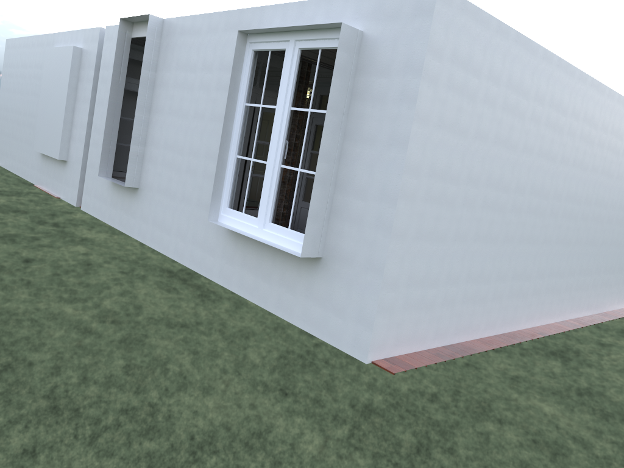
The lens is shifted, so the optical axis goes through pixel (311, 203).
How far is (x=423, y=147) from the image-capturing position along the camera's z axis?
432cm

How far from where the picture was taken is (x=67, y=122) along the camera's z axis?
31.0 ft

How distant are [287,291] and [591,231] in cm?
443

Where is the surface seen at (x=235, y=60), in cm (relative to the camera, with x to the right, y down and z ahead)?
(-79, -147, 555)

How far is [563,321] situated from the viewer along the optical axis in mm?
7007

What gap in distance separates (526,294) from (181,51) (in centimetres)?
509

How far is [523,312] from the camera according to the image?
20.2 feet

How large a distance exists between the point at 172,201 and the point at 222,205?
4.29 feet

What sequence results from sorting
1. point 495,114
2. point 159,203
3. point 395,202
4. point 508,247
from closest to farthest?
point 395,202 → point 495,114 → point 508,247 → point 159,203

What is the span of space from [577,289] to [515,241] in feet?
7.03

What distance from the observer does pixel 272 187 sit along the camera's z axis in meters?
5.17

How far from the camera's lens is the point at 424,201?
14.6 ft

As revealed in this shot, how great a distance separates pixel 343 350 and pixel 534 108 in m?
3.09

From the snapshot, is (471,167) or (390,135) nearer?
(390,135)

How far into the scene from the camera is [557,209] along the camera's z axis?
626 cm

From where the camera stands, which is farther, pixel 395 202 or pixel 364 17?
pixel 364 17

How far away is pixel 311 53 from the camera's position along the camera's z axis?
6.92 meters

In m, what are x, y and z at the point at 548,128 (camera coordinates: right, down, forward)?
(2.50, -0.80, 5.72)

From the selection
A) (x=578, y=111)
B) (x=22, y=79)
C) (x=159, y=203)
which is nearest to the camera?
(x=578, y=111)

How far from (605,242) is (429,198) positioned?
4.40 metres

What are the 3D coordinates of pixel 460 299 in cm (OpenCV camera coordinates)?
(143, 92, 517)

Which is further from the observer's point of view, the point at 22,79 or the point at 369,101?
the point at 22,79

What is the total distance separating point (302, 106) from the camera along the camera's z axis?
23.7ft
